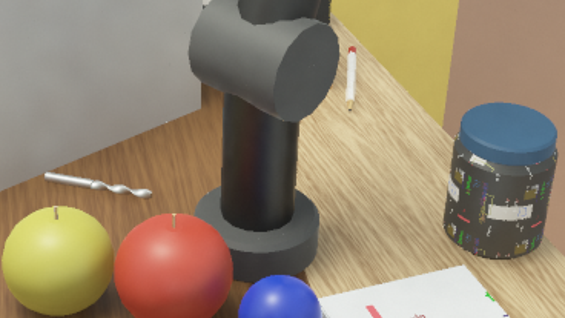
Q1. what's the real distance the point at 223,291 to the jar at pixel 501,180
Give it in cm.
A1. 22.4 centimeters.

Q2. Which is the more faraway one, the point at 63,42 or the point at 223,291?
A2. The point at 63,42.

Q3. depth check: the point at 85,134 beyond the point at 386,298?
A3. Yes.

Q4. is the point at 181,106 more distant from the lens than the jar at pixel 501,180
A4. Yes.

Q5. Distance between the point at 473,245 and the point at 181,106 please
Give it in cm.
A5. 30.8 centimeters.

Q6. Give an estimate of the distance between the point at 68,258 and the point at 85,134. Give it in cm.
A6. 22.6 centimeters.

